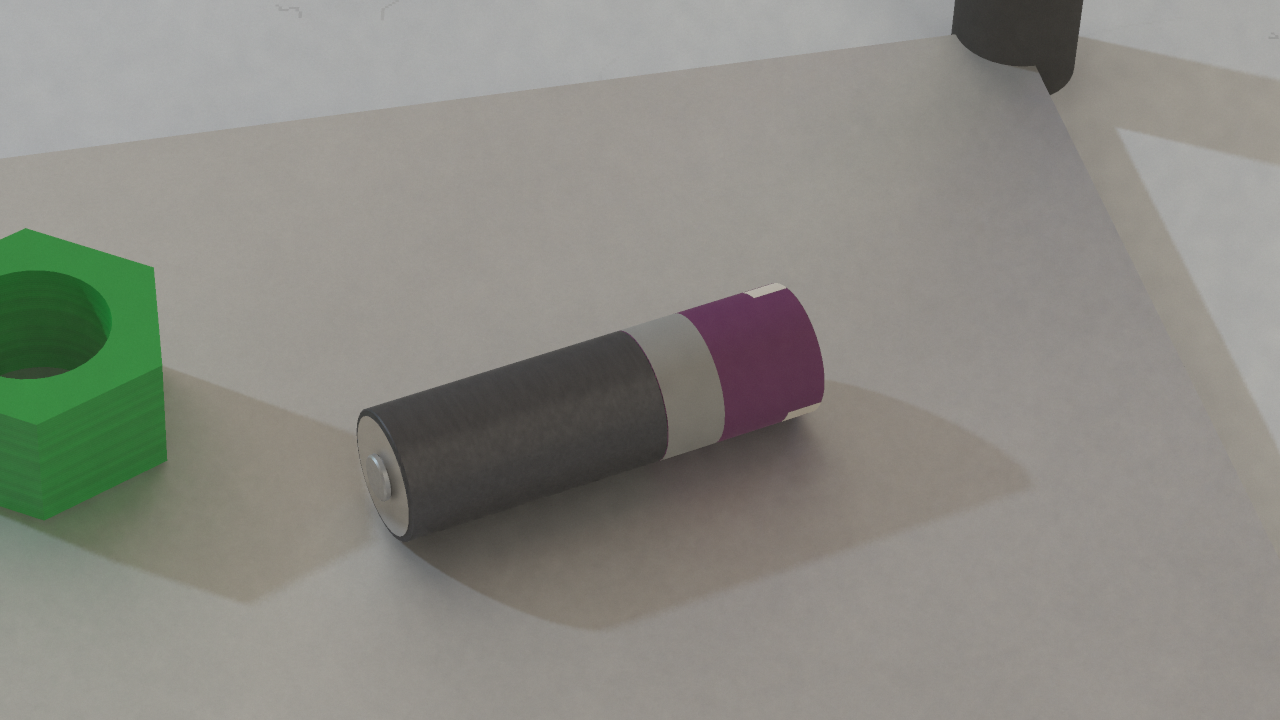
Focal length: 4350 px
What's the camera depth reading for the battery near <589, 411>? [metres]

0.654

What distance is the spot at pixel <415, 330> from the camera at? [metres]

0.693

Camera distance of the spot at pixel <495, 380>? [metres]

0.655

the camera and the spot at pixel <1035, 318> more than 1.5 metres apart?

No

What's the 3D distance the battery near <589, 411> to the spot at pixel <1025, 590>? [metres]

0.071

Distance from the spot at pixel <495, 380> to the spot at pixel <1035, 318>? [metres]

0.097

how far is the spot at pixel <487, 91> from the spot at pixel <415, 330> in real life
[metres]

0.071

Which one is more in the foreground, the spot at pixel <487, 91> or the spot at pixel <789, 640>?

spot at pixel <789, 640>

